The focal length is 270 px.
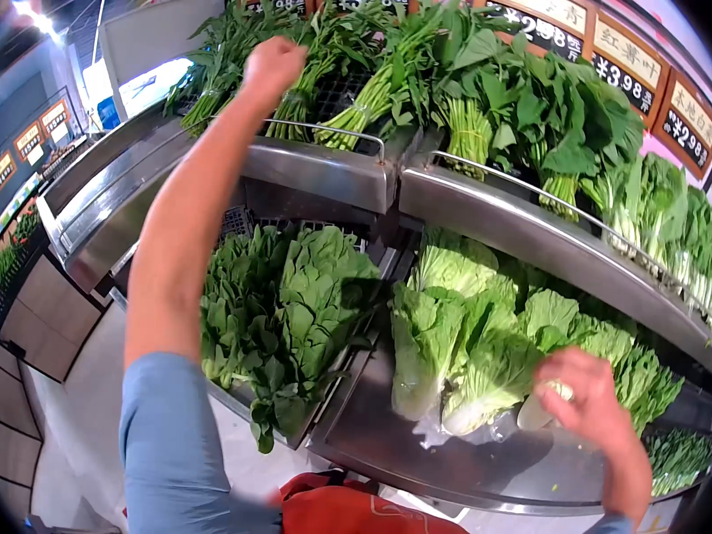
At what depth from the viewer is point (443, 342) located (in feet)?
1.42

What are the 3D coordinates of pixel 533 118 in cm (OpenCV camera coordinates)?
(23.5, -19.5, 26.2)

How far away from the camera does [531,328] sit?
1.361 feet

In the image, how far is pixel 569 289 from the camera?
0.43 meters

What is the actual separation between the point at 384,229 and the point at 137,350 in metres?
0.66

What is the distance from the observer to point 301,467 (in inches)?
41.45

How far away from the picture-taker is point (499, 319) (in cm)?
43.6

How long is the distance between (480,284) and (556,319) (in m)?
0.17

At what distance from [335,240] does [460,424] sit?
18.38 inches

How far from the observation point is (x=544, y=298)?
0.41 meters

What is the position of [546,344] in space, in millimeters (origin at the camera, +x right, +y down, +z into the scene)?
(348, 139, 394)

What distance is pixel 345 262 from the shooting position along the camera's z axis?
596 mm

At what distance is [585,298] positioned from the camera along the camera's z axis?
42.9 centimetres

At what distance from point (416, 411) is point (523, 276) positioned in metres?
0.36

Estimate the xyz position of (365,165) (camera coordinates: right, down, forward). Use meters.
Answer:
(0.013, -0.135, 0.344)

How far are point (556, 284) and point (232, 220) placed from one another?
0.77 meters

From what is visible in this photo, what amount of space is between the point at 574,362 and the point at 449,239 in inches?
13.61

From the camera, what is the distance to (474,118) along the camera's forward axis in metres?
0.32
